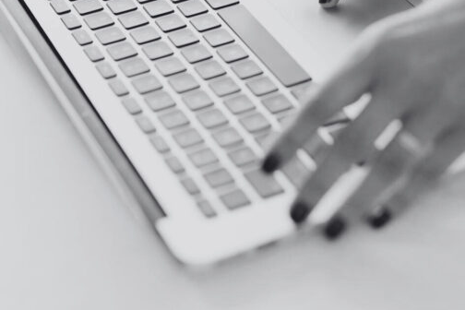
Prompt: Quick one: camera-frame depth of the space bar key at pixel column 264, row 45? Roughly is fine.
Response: 105 centimetres

